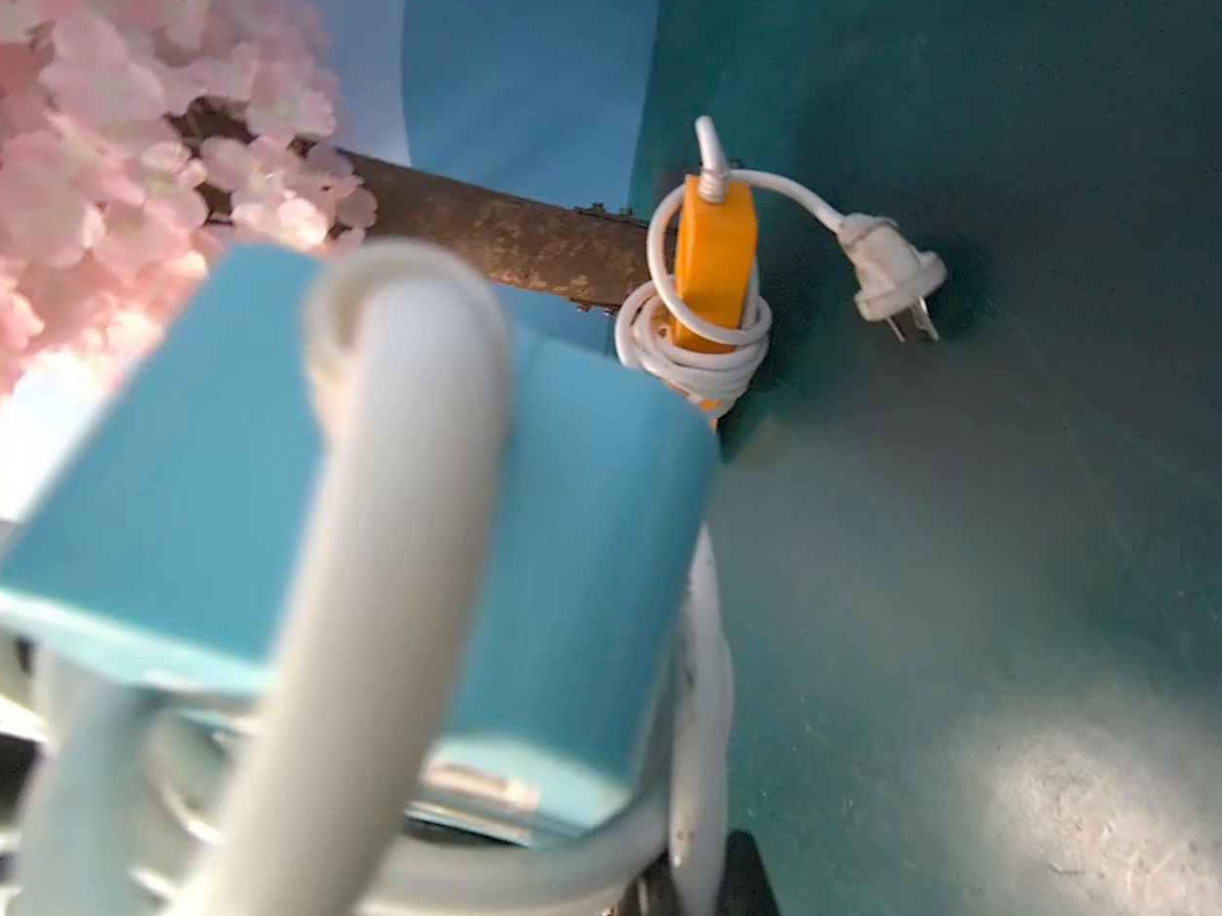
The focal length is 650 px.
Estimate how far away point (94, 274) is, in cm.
31.1
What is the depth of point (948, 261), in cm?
25.5
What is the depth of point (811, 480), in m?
0.330
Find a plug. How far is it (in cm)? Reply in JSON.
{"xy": [899, 275], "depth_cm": 24.6}
